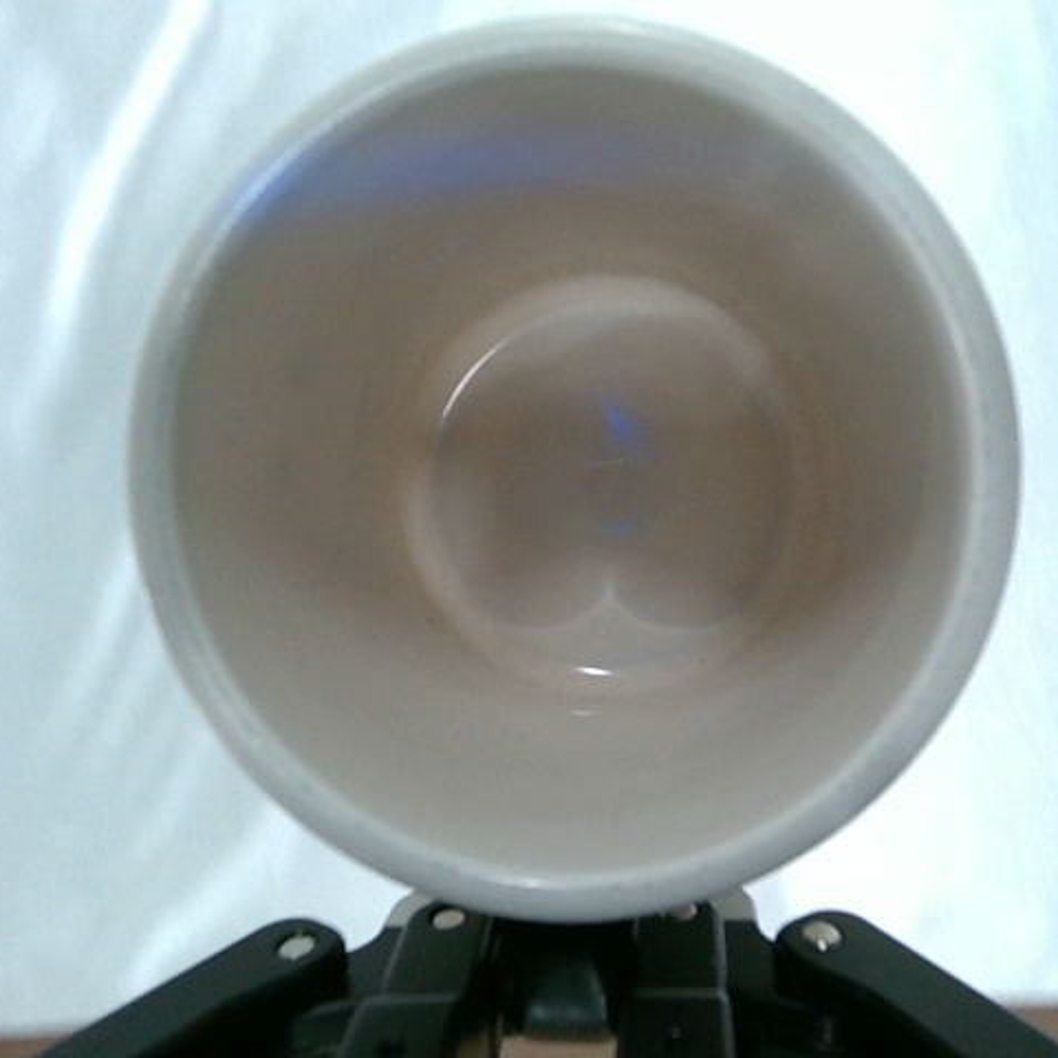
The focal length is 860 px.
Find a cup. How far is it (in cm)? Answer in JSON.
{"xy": [576, 450], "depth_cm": 17.6}
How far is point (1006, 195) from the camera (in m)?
0.261
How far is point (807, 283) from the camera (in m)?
0.131
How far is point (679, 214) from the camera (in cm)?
13.2
